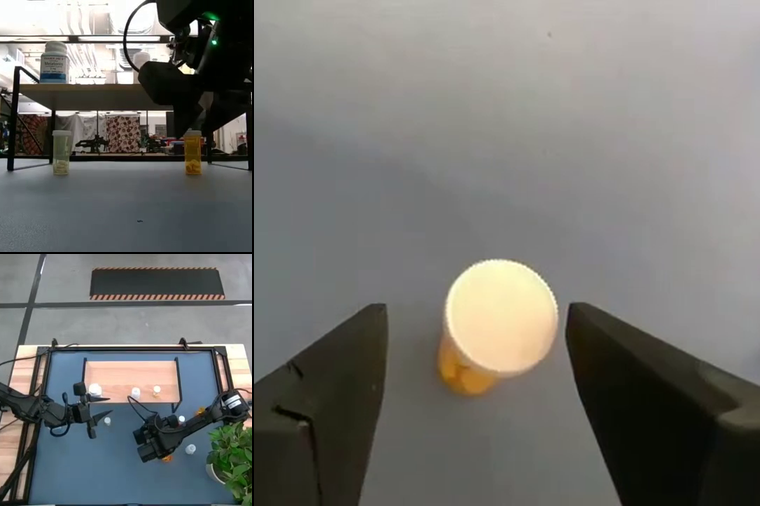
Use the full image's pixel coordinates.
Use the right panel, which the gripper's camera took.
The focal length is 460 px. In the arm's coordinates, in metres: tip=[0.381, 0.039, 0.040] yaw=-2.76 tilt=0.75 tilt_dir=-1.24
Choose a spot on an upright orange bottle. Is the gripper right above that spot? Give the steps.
Upright orange bottle: pixel (493, 326)
Spot straight below the gripper: (489, 325)
Gap right in the picture ≈ 0.000 m
Gap up in the picture ≈ -0.002 m
Picture right, in the arm's axes = (cos(yaw), sin(yaw)) = (cos(-2.76), sin(-2.76)) = (-0.928, -0.372)
Picture up, in the arm's axes = (-sin(yaw), cos(yaw)) = (0.372, -0.928)
Move = gap right × picture right + gap up × picture up = 0.000 × (-0.928, -0.372) + (-0.002) × (0.372, -0.928) = (-0.001, 0.002) m
Goal = tip + move = (0.381, 0.039) + (-0.001, 0.002) = (0.380, 0.041) m
Distance to move = √((-0.001)² + 0.002²) = 0.002 m
Lined up (within 0.02 m)? 0.002 < 0.02, so yes
